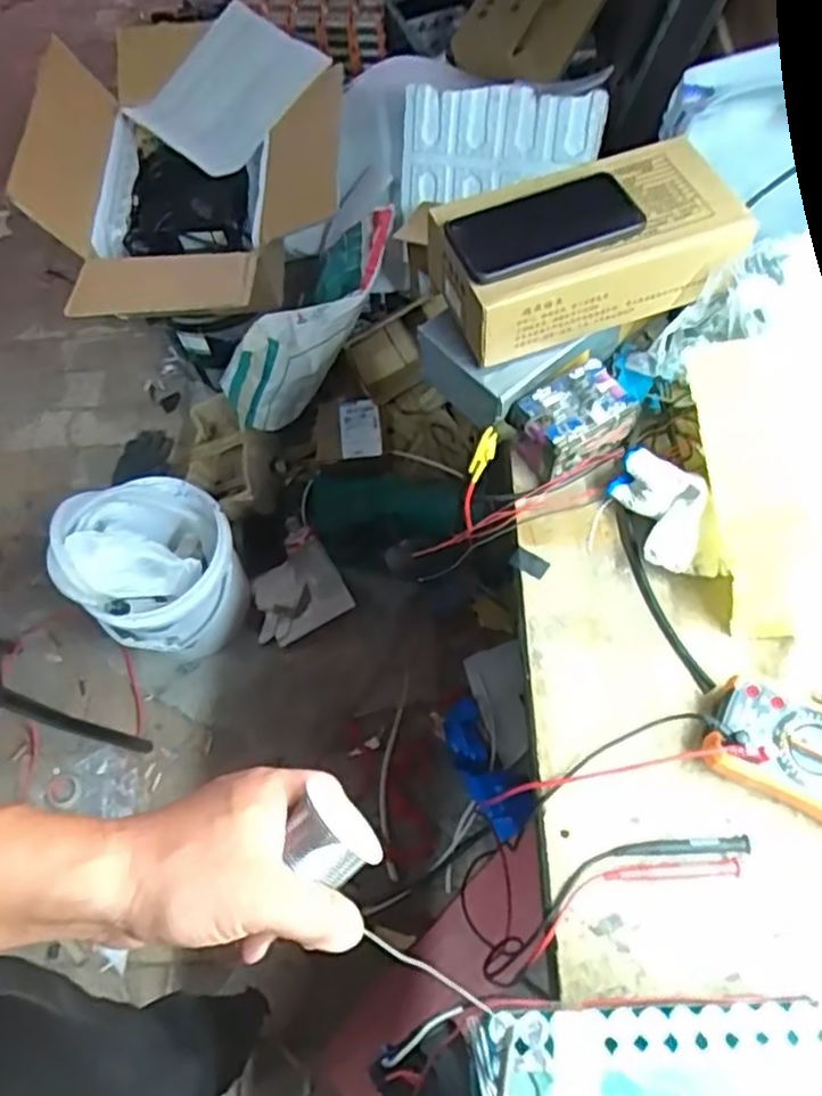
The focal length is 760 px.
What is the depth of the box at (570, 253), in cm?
69.2
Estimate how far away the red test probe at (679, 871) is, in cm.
55.9
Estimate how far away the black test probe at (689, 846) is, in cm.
57.2
